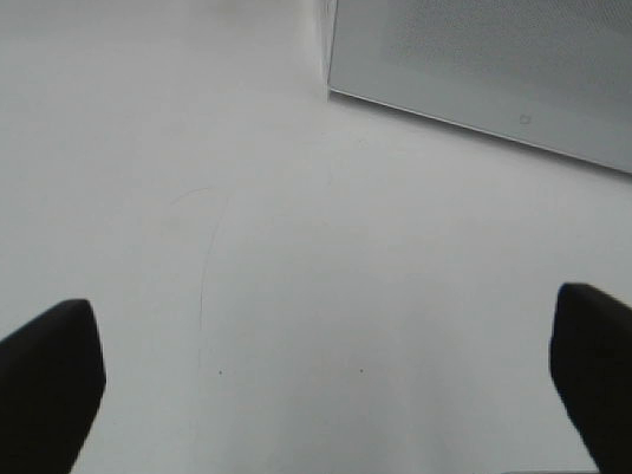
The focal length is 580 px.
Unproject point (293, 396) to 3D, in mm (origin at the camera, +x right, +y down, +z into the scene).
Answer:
(-14, 97, 366)

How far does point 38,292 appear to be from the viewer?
1.333 ft

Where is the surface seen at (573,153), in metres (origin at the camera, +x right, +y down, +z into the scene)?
(0.215, -0.070, 0.482)

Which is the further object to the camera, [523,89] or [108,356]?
[523,89]

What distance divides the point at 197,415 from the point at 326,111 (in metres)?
0.29

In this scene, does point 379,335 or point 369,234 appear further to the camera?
point 369,234

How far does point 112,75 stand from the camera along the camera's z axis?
0.55 metres

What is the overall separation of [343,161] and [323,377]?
193 millimetres

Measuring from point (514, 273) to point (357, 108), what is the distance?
0.686 ft

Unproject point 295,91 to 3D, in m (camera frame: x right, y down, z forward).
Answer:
(-0.019, -0.138, 0.546)

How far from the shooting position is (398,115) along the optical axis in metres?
0.53

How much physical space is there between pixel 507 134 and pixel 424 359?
0.719ft

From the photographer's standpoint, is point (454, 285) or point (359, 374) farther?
point (454, 285)

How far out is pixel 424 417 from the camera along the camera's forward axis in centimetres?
36.1

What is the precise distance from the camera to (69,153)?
48.8 centimetres

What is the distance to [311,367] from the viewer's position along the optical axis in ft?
1.24

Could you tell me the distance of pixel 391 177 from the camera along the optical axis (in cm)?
48.1

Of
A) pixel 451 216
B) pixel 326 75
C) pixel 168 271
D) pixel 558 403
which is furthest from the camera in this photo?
pixel 326 75

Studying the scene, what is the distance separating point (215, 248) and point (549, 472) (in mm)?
259

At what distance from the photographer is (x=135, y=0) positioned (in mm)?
634

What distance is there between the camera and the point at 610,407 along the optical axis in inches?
4.06

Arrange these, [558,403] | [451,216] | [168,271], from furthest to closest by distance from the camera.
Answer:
[451,216]
[168,271]
[558,403]
